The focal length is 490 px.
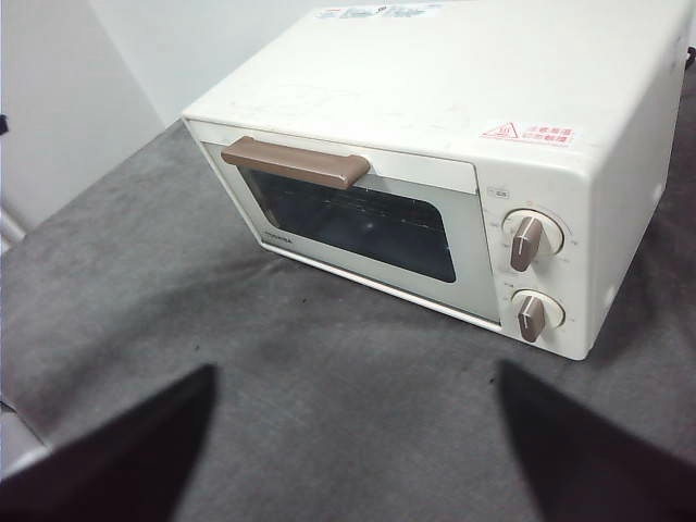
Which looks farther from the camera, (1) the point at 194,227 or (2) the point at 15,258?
(2) the point at 15,258

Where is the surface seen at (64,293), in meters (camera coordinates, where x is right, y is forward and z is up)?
(-0.391, 0.660, -0.045)

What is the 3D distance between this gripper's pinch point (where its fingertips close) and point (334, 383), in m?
0.331

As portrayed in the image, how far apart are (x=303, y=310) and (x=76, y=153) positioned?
4.047ft

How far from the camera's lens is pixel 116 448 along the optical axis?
3.21 inches

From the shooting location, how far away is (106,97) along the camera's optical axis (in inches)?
56.81

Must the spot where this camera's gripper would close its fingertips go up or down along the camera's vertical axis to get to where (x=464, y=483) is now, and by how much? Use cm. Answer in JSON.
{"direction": "down", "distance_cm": 13.1}

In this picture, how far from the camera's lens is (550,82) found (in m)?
0.305

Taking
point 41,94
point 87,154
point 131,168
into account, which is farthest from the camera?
point 87,154

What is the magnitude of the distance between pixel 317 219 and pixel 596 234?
0.333 meters

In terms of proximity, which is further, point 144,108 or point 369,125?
point 144,108

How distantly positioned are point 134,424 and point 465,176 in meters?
0.241

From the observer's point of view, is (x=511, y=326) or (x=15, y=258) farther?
(x=15, y=258)

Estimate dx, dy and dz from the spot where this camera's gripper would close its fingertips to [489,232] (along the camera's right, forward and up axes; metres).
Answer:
(0.084, 0.192, 0.047)

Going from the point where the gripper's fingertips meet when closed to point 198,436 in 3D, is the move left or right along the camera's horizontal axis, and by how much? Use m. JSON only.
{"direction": "left", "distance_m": 0.036}

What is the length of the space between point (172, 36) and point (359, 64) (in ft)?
3.401

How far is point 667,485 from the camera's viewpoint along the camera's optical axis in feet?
0.230

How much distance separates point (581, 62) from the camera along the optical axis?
0.309 metres

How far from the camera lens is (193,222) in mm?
693

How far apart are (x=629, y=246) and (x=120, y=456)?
383 millimetres

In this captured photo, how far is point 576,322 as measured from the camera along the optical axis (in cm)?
33.1

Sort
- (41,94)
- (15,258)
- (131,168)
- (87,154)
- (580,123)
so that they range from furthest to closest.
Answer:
(87,154)
(41,94)
(131,168)
(15,258)
(580,123)

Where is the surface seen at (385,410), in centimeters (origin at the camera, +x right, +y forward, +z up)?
(2.4, 41.0, -12.6)

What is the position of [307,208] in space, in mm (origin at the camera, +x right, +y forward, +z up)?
(-57, 564, 59)

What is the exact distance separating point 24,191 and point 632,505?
1610 mm

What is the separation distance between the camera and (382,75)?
38.0 cm

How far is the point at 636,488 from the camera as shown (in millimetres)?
70
